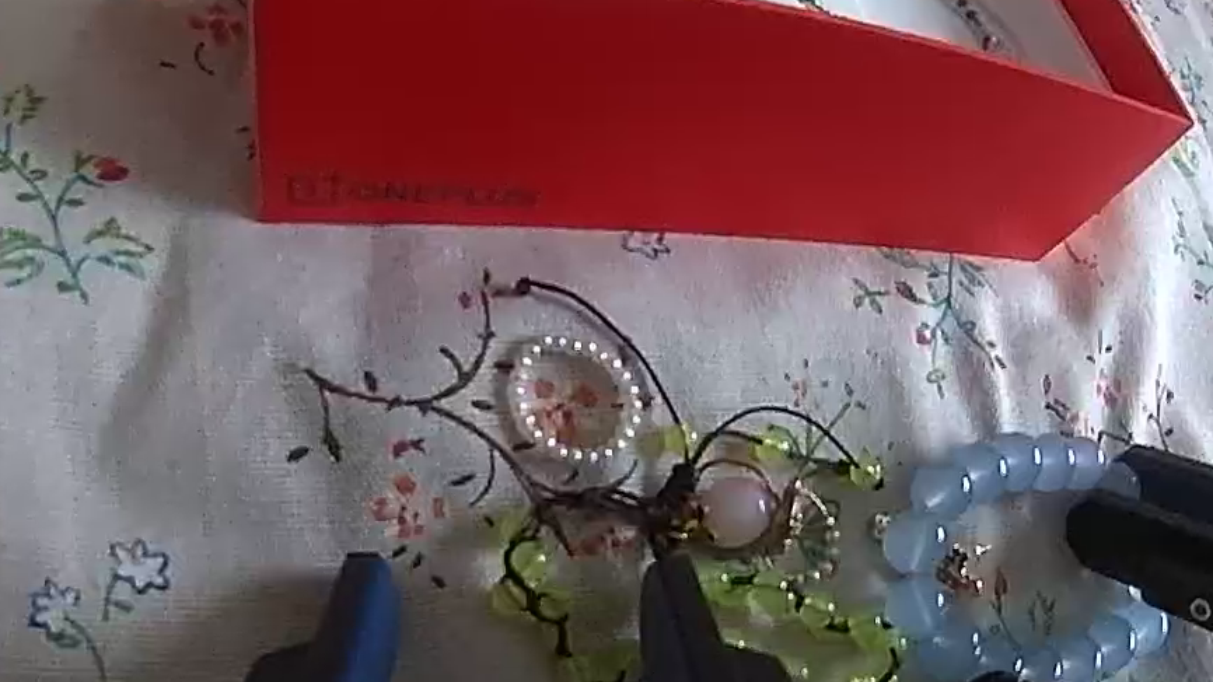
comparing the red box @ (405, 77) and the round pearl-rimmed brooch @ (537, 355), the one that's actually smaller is the round pearl-rimmed brooch.
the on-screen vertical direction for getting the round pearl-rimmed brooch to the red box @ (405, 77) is up
